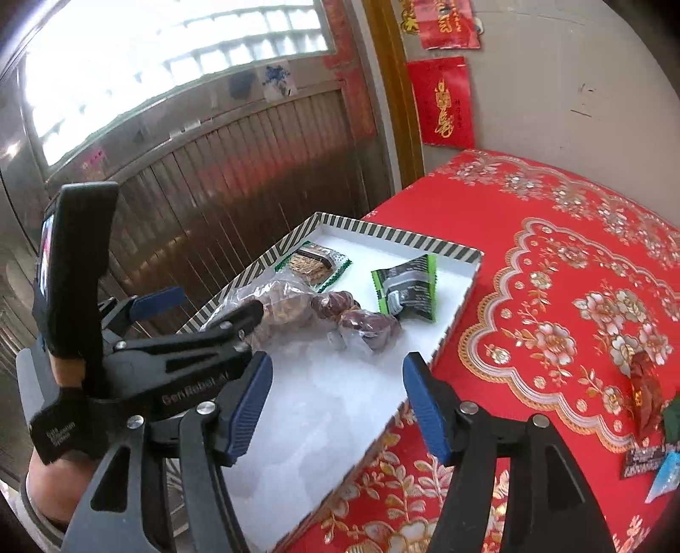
- the surface at (363,244)-the surface at (195,176) closer to camera: surface at (363,244)
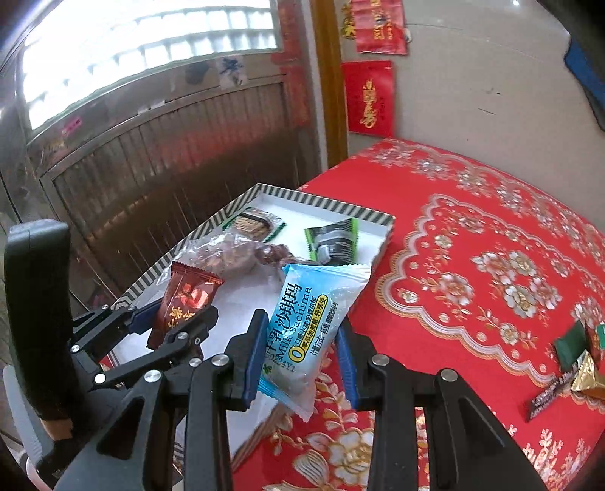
- the surface at (434,230)-the surface at (366,175) closer to camera: surface at (434,230)
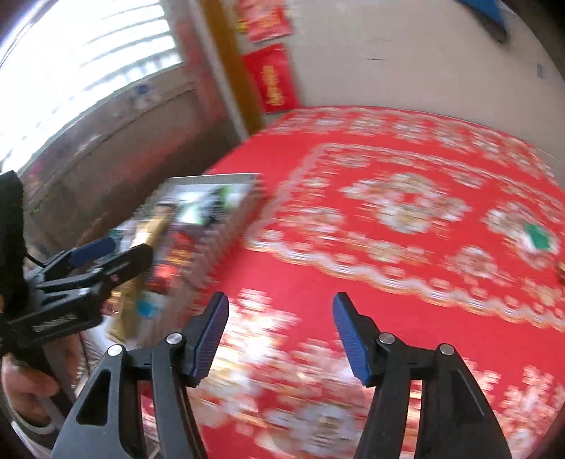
- the surface at (334,375)-the surface at (356,117) closer to camera: surface at (334,375)
